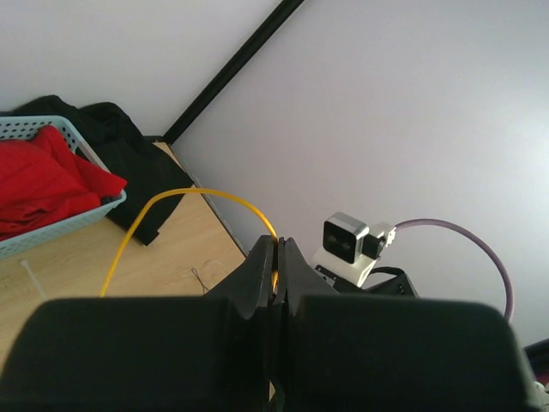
Report the depth value at the point at (359, 38). (Unit: centimeters) Digits only. 80.6
Report the depth value at the point at (58, 332). (Unit: centimeters) Digits only. 3.2
Report the depth value at the point at (317, 221). (Unit: centimeters) Digits only. 92.5
Report the depth value at the point at (206, 153). (Unit: centimeters) Digits only. 102.8
Report the depth value at the point at (196, 148). (Unit: centimeters) Digits only. 103.8
Report the depth value at the point at (22, 228). (Unit: centimeters) Digits only. 48.3
Check whether the distance from the camera to the point at (215, 171) is below 160 centimeters. yep
